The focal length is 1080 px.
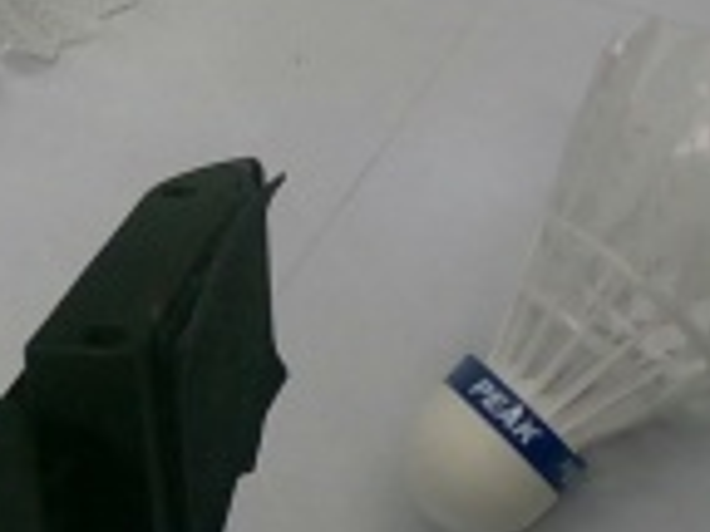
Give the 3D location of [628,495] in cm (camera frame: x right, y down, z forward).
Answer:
(4.5, 3.8, 17.5)

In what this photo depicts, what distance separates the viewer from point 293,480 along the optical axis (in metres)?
0.187

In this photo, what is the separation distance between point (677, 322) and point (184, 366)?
96 millimetres

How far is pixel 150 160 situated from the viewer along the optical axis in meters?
0.233

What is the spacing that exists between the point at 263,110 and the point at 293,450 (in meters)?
0.082

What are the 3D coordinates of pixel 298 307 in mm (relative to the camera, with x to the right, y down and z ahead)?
(-10, 8, 207)

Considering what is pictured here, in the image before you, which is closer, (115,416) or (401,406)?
(115,416)

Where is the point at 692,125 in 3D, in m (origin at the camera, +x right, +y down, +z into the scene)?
(0.049, -0.020, 0.150)

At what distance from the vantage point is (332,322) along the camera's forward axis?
20.3 centimetres

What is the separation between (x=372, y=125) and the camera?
23.0cm

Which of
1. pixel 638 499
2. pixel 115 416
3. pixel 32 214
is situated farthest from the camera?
pixel 32 214

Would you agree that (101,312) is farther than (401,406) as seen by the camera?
No

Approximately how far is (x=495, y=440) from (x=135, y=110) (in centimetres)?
12.5

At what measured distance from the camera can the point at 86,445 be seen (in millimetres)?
75

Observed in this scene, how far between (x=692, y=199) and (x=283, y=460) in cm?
8.4

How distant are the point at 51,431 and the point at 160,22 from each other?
0.197 m

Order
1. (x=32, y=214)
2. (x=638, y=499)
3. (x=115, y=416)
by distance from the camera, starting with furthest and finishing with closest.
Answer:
(x=32, y=214)
(x=638, y=499)
(x=115, y=416)

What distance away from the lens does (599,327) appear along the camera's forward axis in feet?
0.509

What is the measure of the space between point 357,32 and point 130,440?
185mm

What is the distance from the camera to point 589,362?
15.6cm

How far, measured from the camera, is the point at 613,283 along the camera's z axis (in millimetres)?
154

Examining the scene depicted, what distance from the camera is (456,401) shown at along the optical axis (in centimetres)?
16.2
